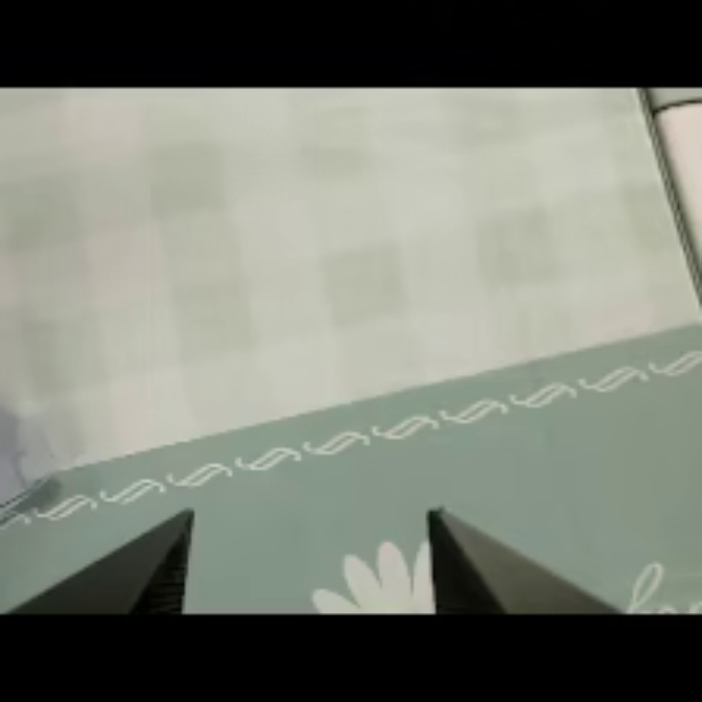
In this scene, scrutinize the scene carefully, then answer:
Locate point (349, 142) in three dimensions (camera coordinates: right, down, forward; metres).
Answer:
(0.024, -0.134, 0.386)

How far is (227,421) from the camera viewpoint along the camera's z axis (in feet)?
1.175

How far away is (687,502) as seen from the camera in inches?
13.55

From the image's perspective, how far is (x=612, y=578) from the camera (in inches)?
13.25

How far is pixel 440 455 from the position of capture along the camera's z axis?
0.350 metres

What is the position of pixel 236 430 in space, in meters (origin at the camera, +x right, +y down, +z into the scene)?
(-0.034, 0.020, 0.357)

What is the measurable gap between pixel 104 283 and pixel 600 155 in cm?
27.0

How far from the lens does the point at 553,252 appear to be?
37.2cm

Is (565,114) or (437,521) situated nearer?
(437,521)

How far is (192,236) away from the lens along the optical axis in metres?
0.376

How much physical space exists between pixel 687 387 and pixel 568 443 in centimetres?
6.7

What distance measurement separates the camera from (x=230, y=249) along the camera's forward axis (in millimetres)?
373

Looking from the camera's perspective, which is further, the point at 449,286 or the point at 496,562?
the point at 449,286

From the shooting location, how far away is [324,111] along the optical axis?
0.390 metres

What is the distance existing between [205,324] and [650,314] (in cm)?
22.6

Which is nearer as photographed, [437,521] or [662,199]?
[437,521]

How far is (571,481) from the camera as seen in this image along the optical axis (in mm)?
345

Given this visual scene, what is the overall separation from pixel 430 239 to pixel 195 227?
0.402 ft

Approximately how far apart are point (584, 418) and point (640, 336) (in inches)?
2.09

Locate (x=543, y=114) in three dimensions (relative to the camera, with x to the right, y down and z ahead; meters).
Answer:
(0.129, -0.149, 0.388)

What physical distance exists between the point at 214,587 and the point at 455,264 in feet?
0.660
